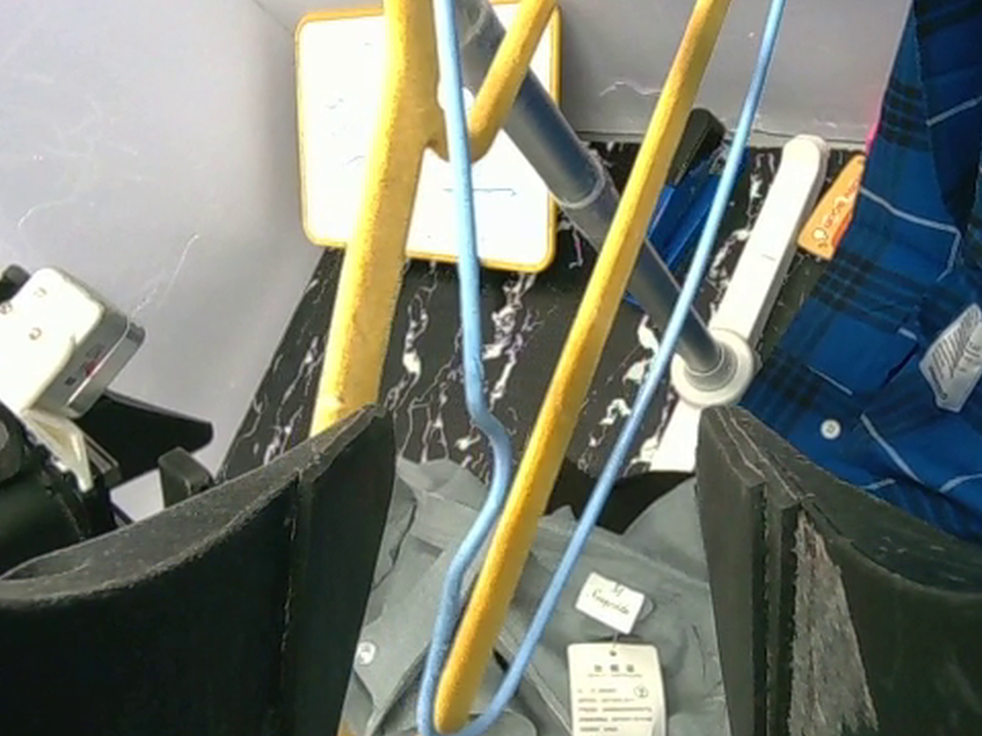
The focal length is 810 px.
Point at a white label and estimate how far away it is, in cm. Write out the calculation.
Position in the image: (620, 728)
Opposite edges: (574, 730), (666, 725)
Span in the image = sqrt((666 - 574)^2 + (730 - 725)^2) = 92 px
True span: about 4.7 cm
Depth = focal length * true span / span in the image = 810 * 4.7 / 92 = 41.4 cm
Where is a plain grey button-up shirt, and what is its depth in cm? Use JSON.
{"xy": [657, 560], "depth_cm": 43.7}
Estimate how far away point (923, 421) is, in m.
0.442
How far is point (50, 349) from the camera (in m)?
0.277
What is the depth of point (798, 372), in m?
0.513
